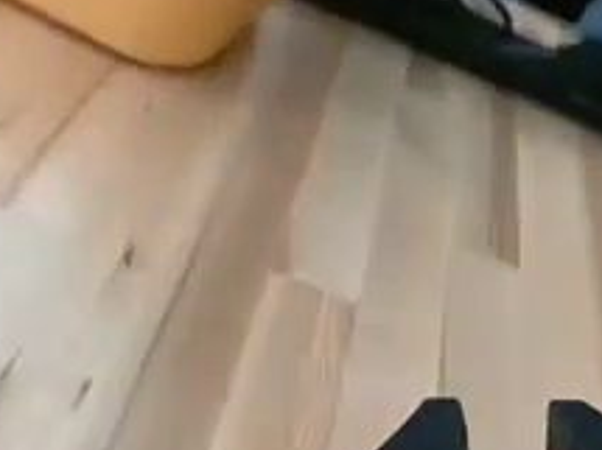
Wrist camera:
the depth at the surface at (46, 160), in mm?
428 millimeters

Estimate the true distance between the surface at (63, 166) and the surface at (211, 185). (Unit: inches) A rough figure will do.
3 inches

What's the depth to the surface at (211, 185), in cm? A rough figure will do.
46 centimeters

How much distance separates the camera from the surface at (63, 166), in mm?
428 millimeters

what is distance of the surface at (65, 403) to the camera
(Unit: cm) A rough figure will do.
33 centimeters

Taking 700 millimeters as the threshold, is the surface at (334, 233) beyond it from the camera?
no

